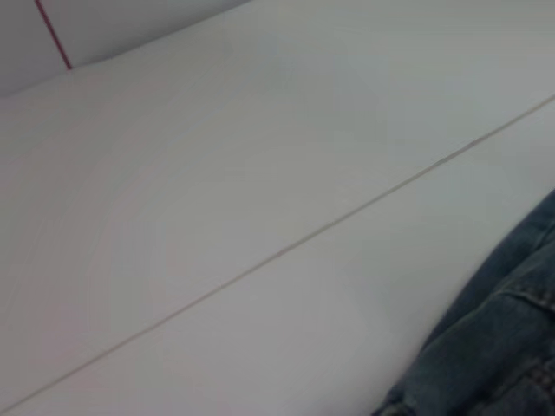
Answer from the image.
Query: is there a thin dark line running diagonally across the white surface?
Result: Yes, there is
Query: Please verify whether the lens is less than 0.1 m from the spot at pixel (x=511, y=293). (yes/no)
Result: No
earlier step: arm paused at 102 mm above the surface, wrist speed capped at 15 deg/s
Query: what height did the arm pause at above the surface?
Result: 102 mm
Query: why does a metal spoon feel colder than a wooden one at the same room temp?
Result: Metal conducts heat away from your hand faster than wood does.
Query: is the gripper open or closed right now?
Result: Can't tell, gripper not in view
Query: Between the spot at pixel (x=140, y=250) and the spot @ (x=494, y=355), which is nearer the lens?
Result: spot @ (x=494, y=355)
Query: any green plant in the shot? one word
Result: No
